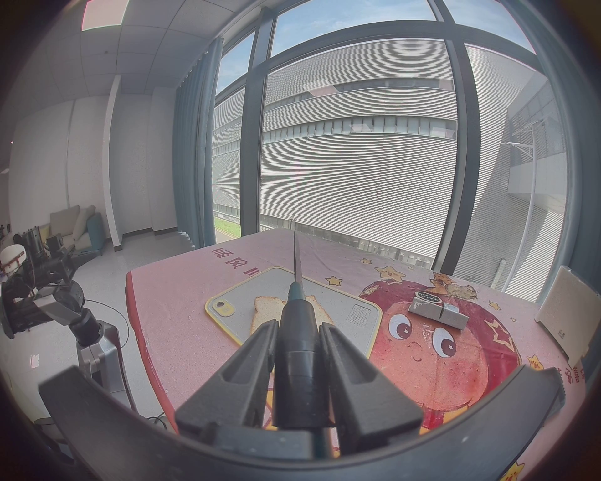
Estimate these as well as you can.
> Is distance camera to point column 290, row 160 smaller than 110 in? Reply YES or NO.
YES
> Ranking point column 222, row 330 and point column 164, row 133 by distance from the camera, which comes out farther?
Point column 164, row 133
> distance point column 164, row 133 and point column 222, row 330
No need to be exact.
137 in
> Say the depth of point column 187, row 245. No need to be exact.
89 in
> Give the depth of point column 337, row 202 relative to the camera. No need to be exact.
40 in
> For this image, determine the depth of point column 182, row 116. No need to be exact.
64 in
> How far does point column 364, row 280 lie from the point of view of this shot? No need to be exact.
14 in
